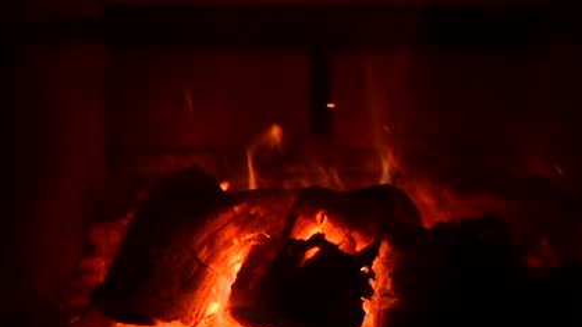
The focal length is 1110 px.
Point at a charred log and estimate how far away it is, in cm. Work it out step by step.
Position in the image: (162, 252)
Endpoints: (126, 322), (202, 173)
Span in pixels = √((202 - 126)² + (322 - 173)²) = 167 px
Actual span ≈ 13.0 cm
Depth = focal length · actual span / span in pixels = 1110 · 13.0 / 167 = 86.4 cm
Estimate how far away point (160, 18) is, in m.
1.014
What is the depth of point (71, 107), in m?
0.977
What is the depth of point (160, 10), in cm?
100.8
